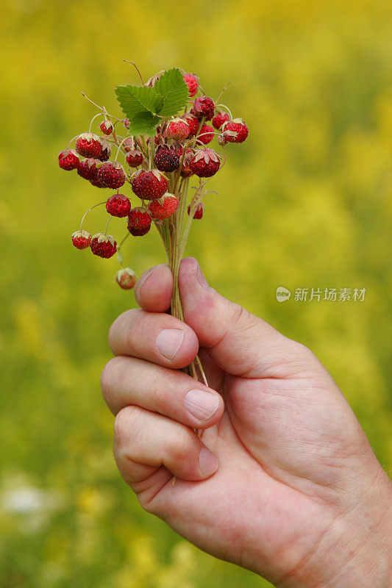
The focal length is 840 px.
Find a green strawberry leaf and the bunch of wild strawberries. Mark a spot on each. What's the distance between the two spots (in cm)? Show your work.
Green strawberry leaf: pixel (171, 92), depth: about 33.8 cm
Bunch of wild strawberries: pixel (151, 167), depth: about 35.3 cm
Offset across the image: about 3.0 cm
Depth offset = 35.3 - 33.8 = 1.5 cm
Distance = sqrt(offset across the image^2 + depth offset^2) = sqrt(3.0^2 + 1.5^2) = 3.4 cm
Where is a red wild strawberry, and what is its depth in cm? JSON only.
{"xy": [148, 184], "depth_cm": 34.2}
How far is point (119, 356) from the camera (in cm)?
44.2
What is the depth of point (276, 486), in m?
0.433
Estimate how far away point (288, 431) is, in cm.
43.3
